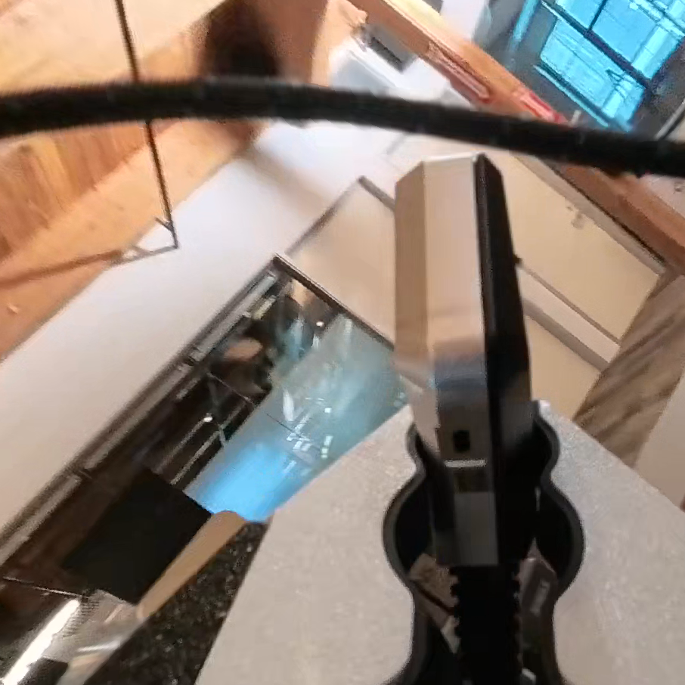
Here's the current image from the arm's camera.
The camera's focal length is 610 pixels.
> Out of point (560, 271) and point (554, 539), which one is the farther away?
A. point (560, 271)
B. point (554, 539)
A
> What depth does the camera see point (312, 604) at?
A. 14 centimetres
B. 26 centimetres
C. 8 centimetres
C
> Which is farther out, point (349, 364) or point (531, 531)?
A. point (349, 364)
B. point (531, 531)
A
